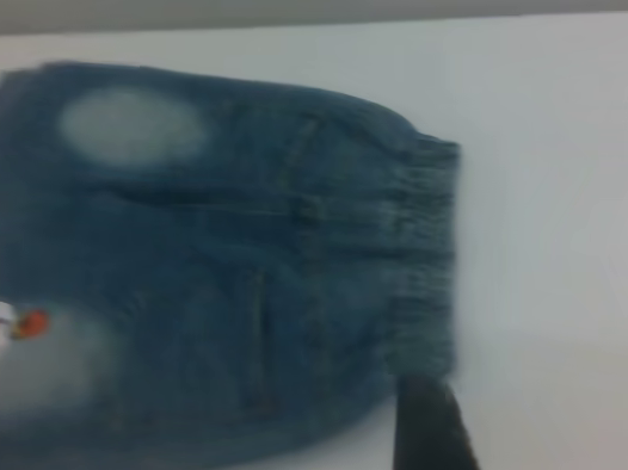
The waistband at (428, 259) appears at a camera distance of 54 cm.
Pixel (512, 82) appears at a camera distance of 67 cm.
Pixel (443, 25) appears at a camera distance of 75 cm.
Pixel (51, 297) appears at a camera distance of 57 cm.
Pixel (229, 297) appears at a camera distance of 54 cm.
